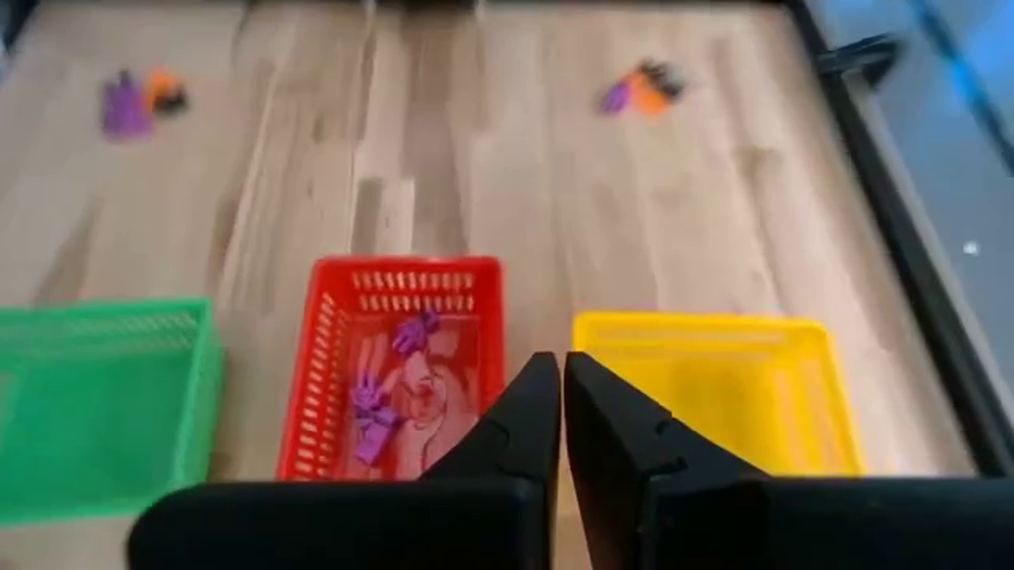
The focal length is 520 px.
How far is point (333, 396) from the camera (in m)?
0.31
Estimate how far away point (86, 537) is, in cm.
28.2
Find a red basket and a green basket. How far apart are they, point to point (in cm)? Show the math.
Red basket: pixel (324, 341), depth ≈ 30.6 cm
Green basket: pixel (97, 325), depth ≈ 30.1 cm
Gap across the image ≈ 13.3 cm
Depth gap = 30.6 - 30.1 = 0.5 cm
Straight-line distance = √(gap across the image² + depth gap²) = √(13.3² + 0.5²) = 13.3 cm
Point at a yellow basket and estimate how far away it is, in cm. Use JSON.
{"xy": [794, 341], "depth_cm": 31.2}
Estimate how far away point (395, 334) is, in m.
0.34
